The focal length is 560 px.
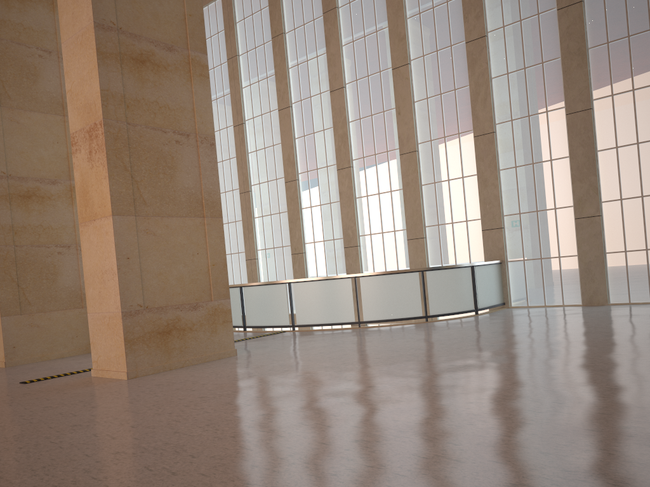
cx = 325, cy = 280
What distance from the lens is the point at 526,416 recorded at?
658 centimetres

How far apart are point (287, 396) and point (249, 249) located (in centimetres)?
2090

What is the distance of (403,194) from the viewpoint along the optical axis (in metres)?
23.1

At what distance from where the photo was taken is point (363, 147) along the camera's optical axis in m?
24.3

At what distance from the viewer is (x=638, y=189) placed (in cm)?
1771

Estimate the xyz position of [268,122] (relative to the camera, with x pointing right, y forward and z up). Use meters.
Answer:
(-2.79, 27.91, 7.84)

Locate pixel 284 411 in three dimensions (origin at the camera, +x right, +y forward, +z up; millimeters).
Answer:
(-576, 7908, -1845)

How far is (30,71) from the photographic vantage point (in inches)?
682

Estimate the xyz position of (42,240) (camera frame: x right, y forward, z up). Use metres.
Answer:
(-8.70, 17.28, 1.24)

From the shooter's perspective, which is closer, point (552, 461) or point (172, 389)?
point (552, 461)

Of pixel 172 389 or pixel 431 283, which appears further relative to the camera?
pixel 431 283

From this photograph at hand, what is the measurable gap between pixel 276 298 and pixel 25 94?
10079mm

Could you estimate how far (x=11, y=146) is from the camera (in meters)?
16.8

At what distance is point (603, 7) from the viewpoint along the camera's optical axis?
17993 mm

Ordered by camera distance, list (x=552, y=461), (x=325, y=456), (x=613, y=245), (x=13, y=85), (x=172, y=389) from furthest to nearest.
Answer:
1. (x=613, y=245)
2. (x=13, y=85)
3. (x=172, y=389)
4. (x=325, y=456)
5. (x=552, y=461)

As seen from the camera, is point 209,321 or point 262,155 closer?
point 209,321

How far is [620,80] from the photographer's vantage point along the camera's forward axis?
17829 millimetres

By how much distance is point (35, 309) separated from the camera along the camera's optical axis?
17006 millimetres

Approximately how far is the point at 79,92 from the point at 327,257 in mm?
15017

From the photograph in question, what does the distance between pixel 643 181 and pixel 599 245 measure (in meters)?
2.34

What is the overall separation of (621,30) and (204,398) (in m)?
17.2

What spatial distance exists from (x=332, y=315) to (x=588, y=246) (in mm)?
8803

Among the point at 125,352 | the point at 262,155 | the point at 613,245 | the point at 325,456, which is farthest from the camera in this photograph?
the point at 262,155
